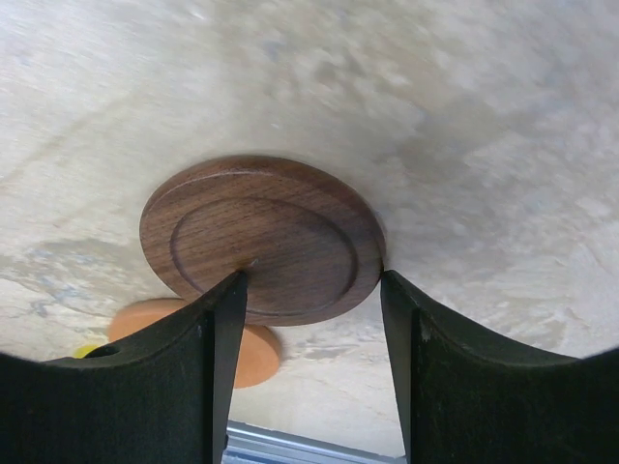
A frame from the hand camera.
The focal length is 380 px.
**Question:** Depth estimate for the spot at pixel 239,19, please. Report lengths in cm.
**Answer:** ~8.8 centimeters.

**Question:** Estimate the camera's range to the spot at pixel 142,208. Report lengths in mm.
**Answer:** ~134 millimeters.

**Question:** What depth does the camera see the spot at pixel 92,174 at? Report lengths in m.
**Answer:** ~0.124 meters.

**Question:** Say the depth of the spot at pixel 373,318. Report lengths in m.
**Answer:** ~0.179 meters.

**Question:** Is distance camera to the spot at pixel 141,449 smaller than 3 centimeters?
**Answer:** No.

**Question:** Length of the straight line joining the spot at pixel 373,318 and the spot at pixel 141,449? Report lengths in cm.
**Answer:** ~12.7 centimeters.

